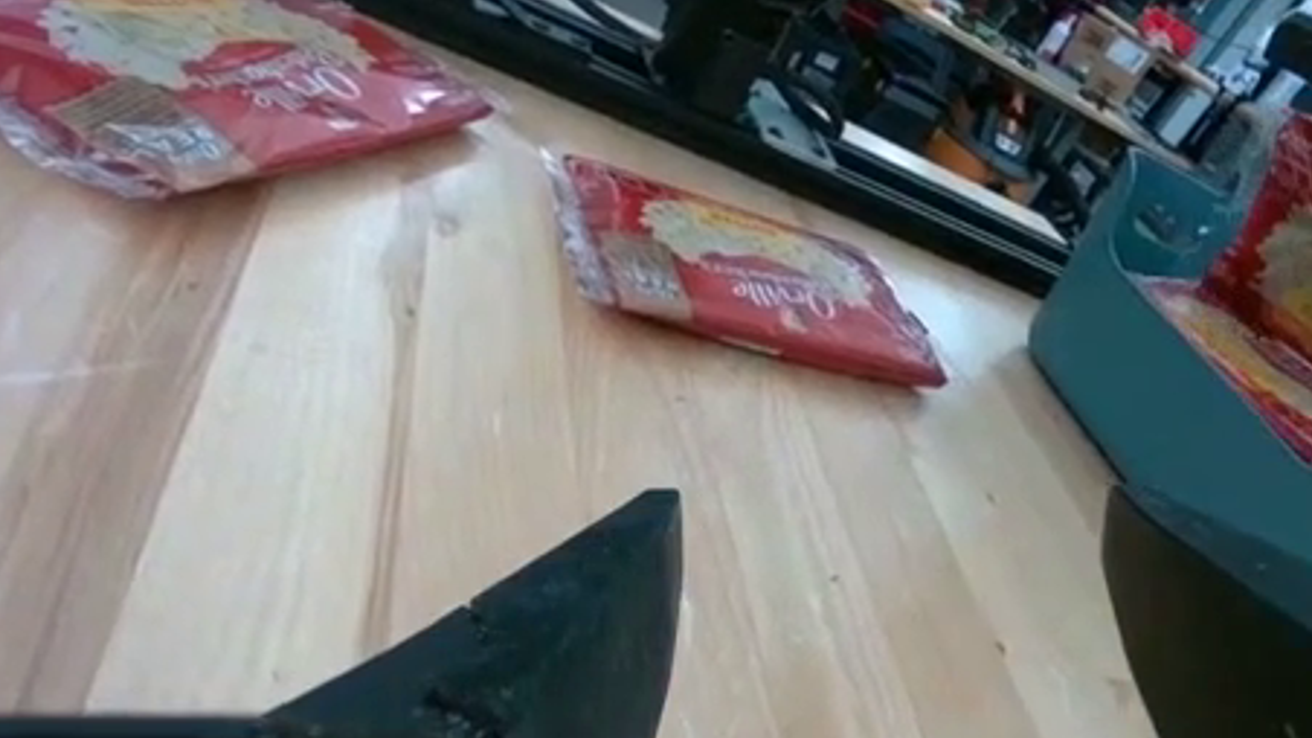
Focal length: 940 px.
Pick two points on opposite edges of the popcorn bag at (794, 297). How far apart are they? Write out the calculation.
Real span: about 16.8 cm
Edge pixels: (557, 218), (931, 344)
Apparent span = sqrt((931 - 557)^2 + (344 - 218)^2) = 395 px
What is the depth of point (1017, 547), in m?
0.355
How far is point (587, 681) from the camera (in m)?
0.073
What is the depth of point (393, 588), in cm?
20.0
